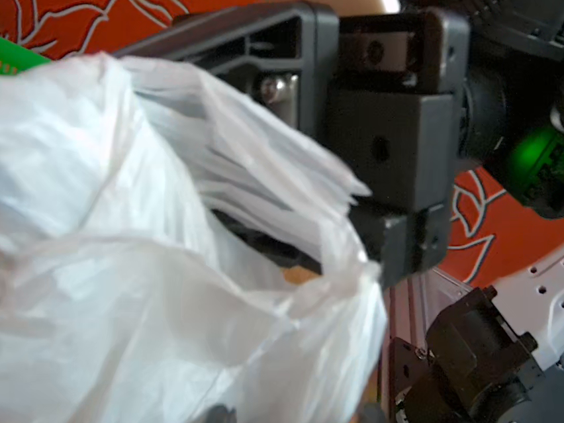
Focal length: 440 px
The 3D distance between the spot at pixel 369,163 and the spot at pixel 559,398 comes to 631 mm.
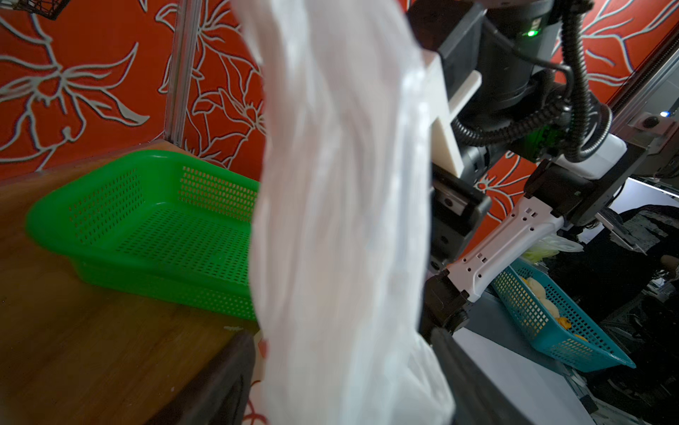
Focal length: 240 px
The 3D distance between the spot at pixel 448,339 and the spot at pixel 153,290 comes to 379 mm.
